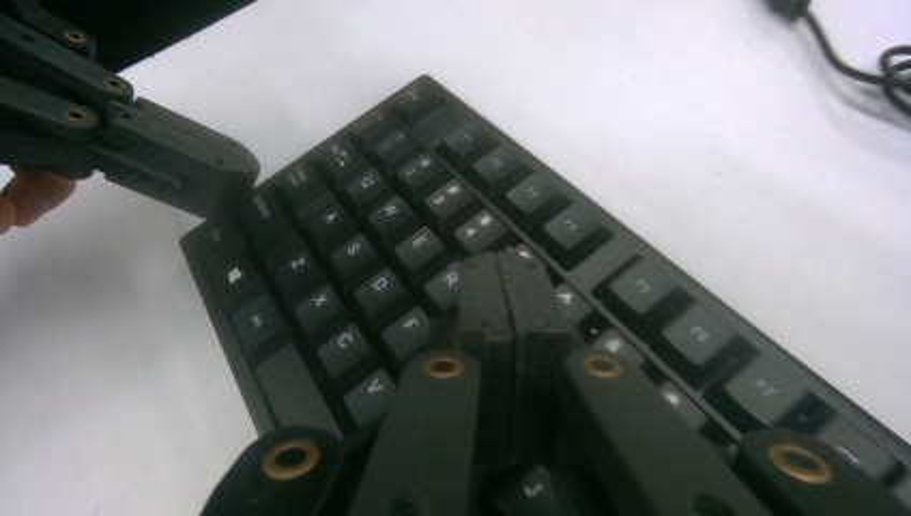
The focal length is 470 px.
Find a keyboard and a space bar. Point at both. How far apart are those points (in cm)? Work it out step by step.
Keyboard: pixel (323, 267), depth ≈ 16.5 cm
Space bar: pixel (288, 388), depth ≈ 14.1 cm
Gap across the image ≈ 3.6 cm
Depth gap = 16.5 - 14.1 = 2.4 cm
Total distance = √(gap across the image² + depth gap²) = √(3.6² + 2.4²) = 4.3 cm
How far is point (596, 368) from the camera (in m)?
0.068
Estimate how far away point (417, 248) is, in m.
0.156
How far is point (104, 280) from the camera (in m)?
0.206
